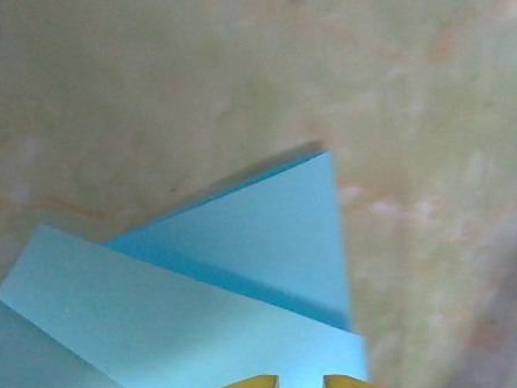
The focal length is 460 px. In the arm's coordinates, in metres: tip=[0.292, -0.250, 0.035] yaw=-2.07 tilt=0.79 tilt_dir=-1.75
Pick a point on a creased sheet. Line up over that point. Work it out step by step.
Creased sheet: pixel (190, 306)
Spot straight below the gripper: (222, 319)
Offset right in the picture ≈ -0.008 m
Offset up in the picture ≈ 0.007 m
Picture right, in the arm's axes = (cos(yaw), sin(yaw)) = (cos(-2.07), sin(-2.07)) = (-0.479, -0.878)
Picture up, in the arm's axes = (-sin(yaw), cos(yaw)) = (0.878, -0.479)
Move = offset right × picture right + offset up × picture up = -0.008 × (-0.479, -0.878) + 0.007 × (0.878, -0.479) = (0.010, 0.004) m
New position = tip + move = (0.292, -0.250) + (0.010, 0.004) = (0.302, -0.246) m
Length of the move = √(0.010² + 0.004²) = 0.011 m
Lined up before the move (within 0.02 m)? 0.011 < 0.02, so yes
